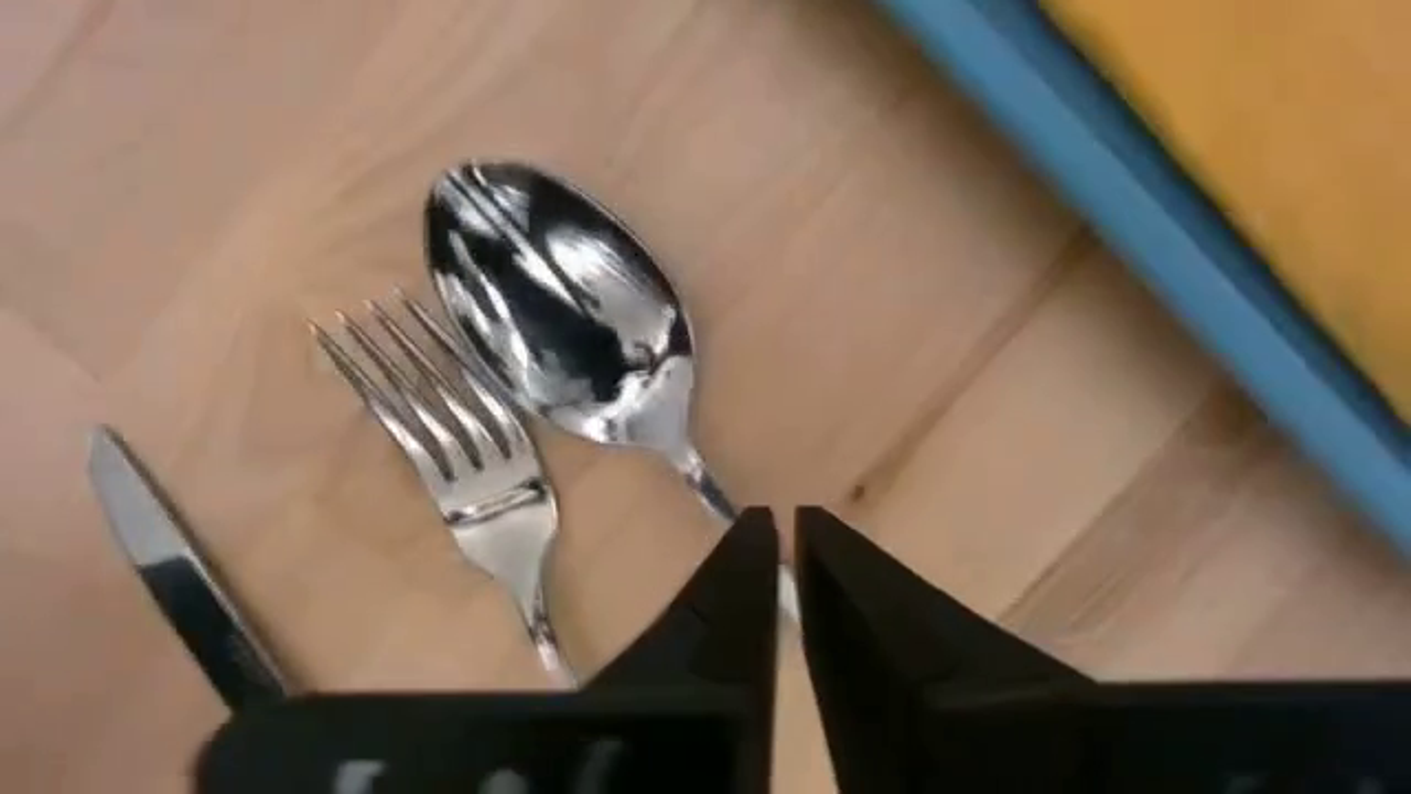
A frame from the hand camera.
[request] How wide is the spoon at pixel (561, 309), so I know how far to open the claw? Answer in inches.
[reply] roughly 1.6 inches
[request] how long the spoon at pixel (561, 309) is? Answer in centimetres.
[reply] roughly 7.6 centimetres
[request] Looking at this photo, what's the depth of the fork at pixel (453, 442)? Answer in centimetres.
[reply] roughly 16.4 centimetres
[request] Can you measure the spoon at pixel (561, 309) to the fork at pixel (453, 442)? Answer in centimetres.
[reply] roughly 4.3 centimetres
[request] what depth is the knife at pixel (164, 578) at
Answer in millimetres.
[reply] roughly 165 millimetres
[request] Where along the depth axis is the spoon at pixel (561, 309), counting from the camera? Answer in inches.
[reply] roughly 5.9 inches
